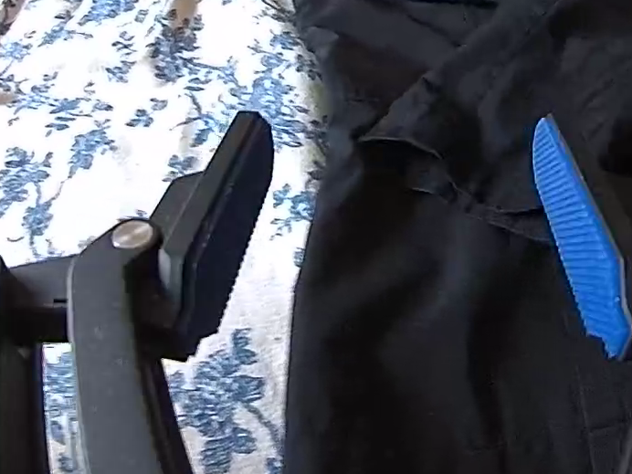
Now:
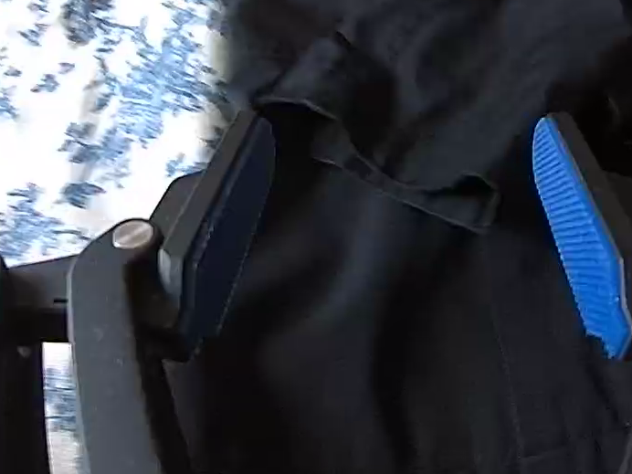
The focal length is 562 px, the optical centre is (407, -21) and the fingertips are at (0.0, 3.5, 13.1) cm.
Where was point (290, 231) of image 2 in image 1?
[394, 248]
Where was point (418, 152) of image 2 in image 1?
[503, 181]
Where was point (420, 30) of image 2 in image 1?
[499, 77]
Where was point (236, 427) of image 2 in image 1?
[358, 412]
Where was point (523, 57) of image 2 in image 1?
[586, 101]
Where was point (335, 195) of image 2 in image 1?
[431, 218]
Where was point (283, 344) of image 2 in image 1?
[395, 342]
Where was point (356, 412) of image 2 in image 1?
[455, 396]
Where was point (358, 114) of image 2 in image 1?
[453, 150]
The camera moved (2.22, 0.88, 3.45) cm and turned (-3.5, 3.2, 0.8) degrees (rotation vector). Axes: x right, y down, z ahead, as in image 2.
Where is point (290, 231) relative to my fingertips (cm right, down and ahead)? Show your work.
In image 1: (394, 248)
Lens distortion: too large to triangulate
Depth by eye ≈ 16.0 cm
Right of the camera ≈ -3.6 cm
Down from the camera ≈ 7.9 cm
From the fingertips = (right, down, depth) − fingertips = (-3.6, 7.9, 16.0) − (0.0, 3.5, 13.1) = (-3.6, 4.4, 2.9) cm
Between the fingers? no
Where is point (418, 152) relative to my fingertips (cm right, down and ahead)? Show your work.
In image 1: (503, 181)
Lens distortion: too large to triangulate
Depth by eye ≈ 18.1 cm
Right of the camera ≈ 0.4 cm
Down from the camera ≈ 5.8 cm
From the fingertips = (right, down, depth) − fingertips = (0.4, 5.8, 18.1) − (0.0, 3.5, 13.1) = (0.4, 2.3, 5.0) cm
Between the fingers? no
